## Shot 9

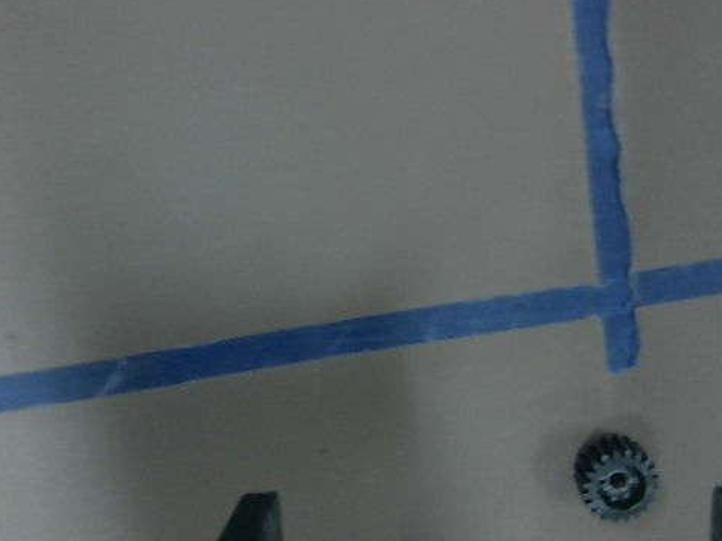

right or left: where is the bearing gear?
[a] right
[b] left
[a]
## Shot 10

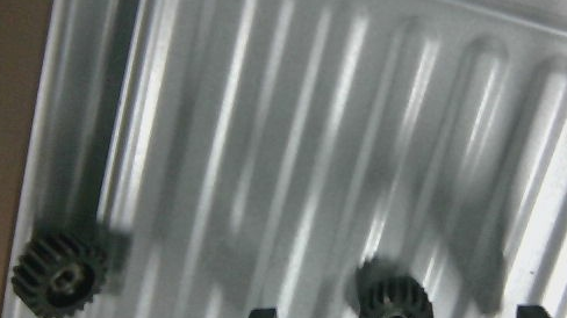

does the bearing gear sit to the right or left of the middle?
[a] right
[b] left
[b]
